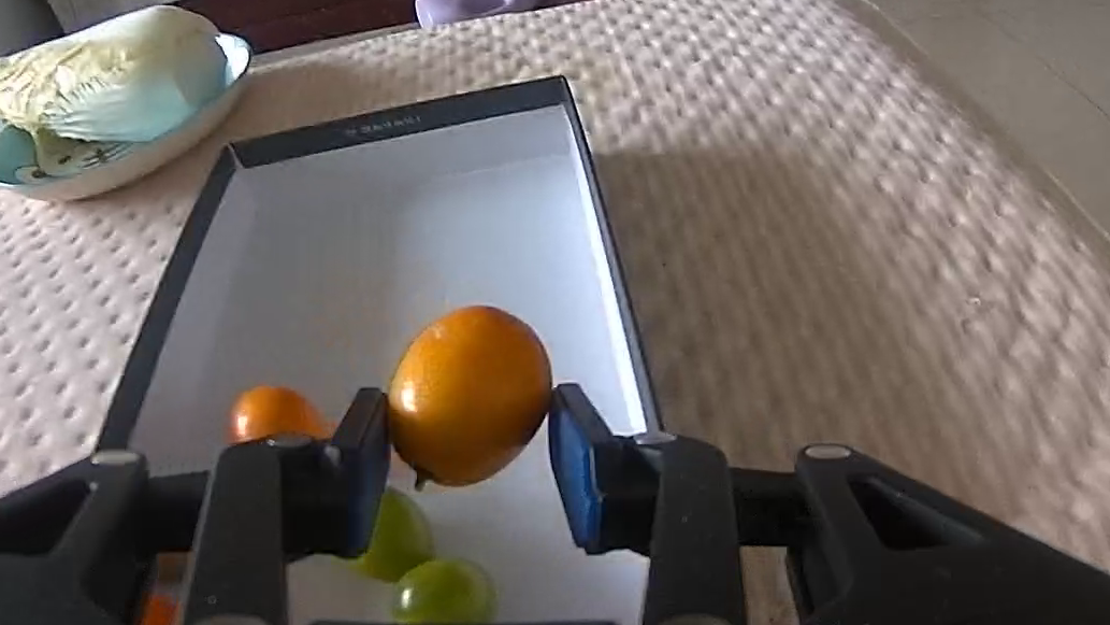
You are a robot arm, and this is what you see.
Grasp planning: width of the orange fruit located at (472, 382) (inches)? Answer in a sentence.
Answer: A gripper closing on the orange fruit located at (472, 382) needs an opening of about 1.3 in.
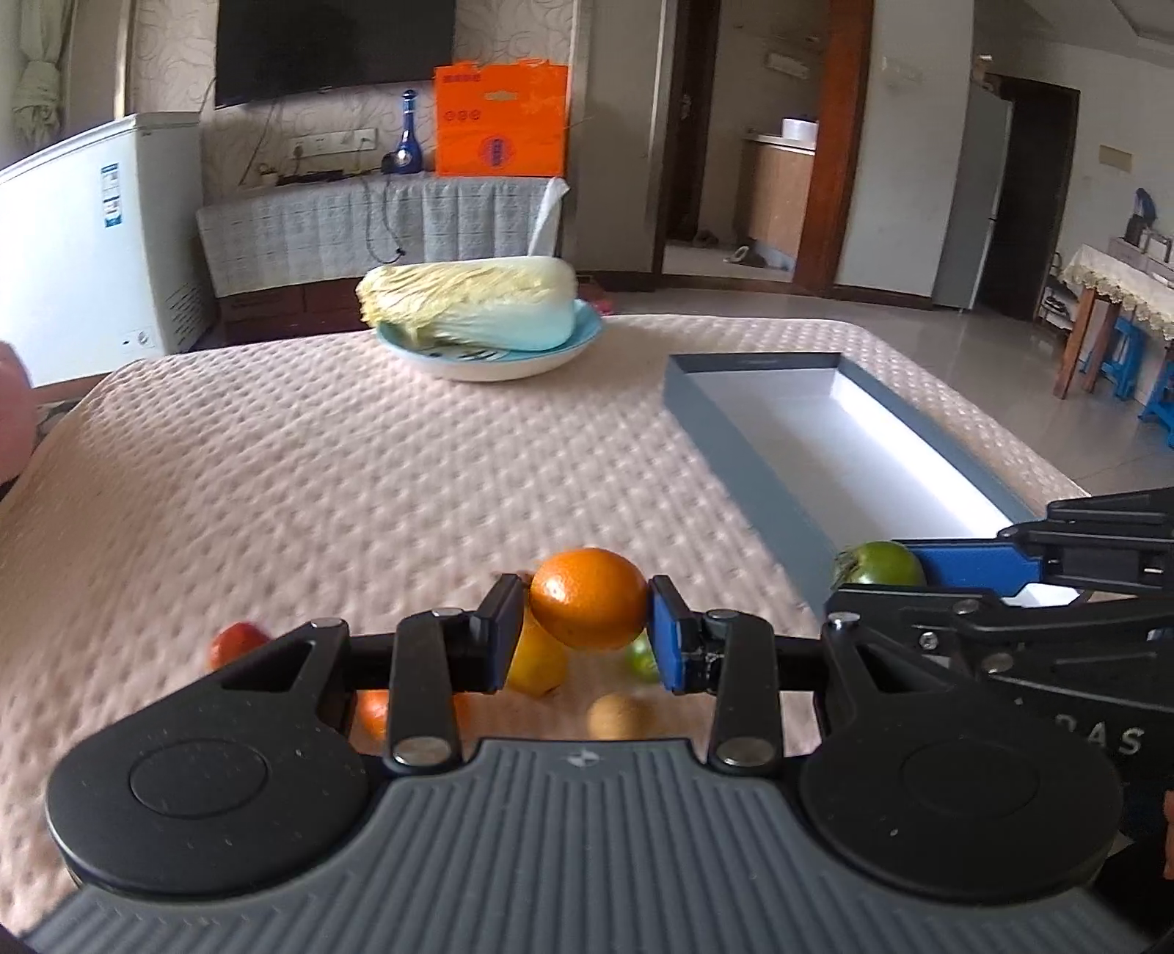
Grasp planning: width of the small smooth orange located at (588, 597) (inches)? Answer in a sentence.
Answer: A gripper closing on the small smooth orange located at (588, 597) needs an opening of about 1.2 in.
